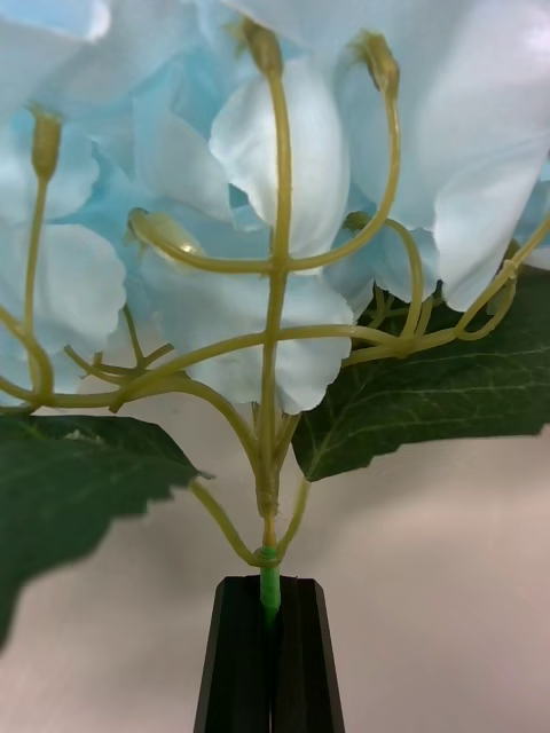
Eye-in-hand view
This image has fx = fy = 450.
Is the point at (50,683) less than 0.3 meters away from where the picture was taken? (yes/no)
Yes

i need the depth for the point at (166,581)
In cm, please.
Approx. 12 centimeters

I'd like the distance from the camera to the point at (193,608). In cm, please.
Approx. 12 centimeters

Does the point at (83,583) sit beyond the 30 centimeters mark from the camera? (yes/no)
No

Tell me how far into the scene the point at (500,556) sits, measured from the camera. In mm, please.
Approx. 127 millimeters

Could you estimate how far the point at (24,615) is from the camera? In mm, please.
Approx. 118 millimeters

